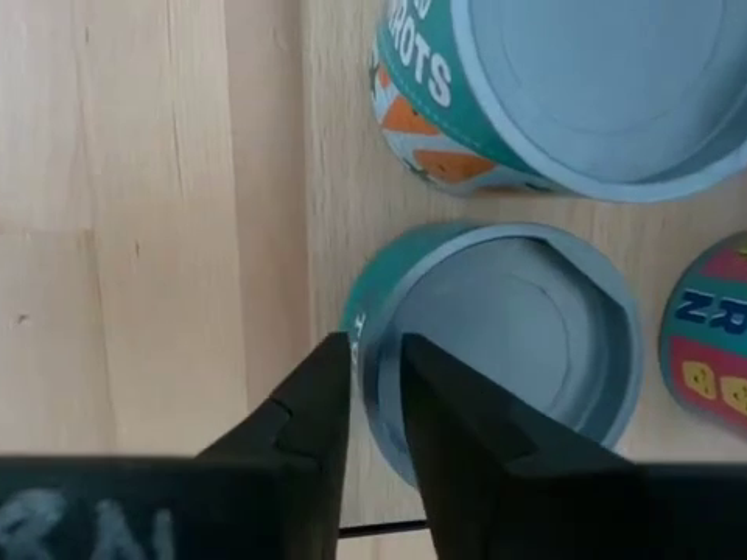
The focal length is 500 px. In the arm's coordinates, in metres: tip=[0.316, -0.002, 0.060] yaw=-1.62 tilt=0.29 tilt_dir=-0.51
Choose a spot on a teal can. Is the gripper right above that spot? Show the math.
Teal can: pixel (497, 335)
Spot straight below the gripper: (370, 363)
Gap right in the image ~ 0.028 m
Gap up in the image ~ 0.006 m
Image right, in the arm's axes = (cos(yaw), sin(yaw)) = (cos(-1.62), sin(-1.62)) = (-0.049, -0.999)
Image up, in the arm's axes = (-sin(yaw), cos(yaw)) = (0.999, -0.049)
Move = gap right * image right + gap up * image up = 0.028 * (-0.049, -0.999) + 0.006 * (0.999, -0.049) = (0.005, -0.028) m
Target = tip + move = (0.316, -0.002) + (0.005, -0.028) = (0.321, -0.030) m
Length of the move = sqrt(0.005**2 + (-0.028)**2) = 0.028 m
Lined up (within 0.02 m)? 0.028 >= 0.02, so no
